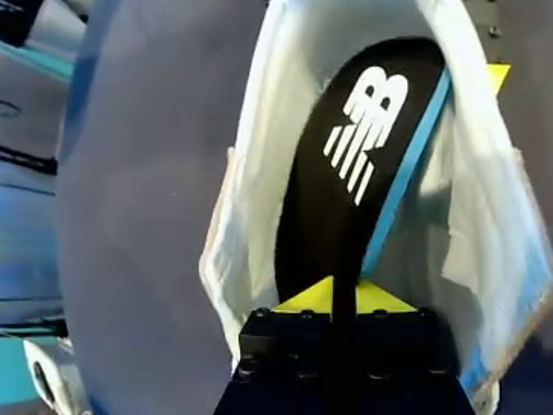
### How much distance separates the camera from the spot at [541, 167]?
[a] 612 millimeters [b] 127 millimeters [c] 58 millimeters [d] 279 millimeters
b

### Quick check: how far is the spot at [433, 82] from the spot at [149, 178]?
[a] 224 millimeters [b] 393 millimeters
a

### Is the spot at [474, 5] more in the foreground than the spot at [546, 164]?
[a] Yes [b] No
a

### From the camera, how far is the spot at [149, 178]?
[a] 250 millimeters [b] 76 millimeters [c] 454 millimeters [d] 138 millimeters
a

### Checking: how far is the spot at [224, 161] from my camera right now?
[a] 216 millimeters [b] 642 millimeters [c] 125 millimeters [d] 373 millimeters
a

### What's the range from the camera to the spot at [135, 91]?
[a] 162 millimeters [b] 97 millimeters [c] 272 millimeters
c

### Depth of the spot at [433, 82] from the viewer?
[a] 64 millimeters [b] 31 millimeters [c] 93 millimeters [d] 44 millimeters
c

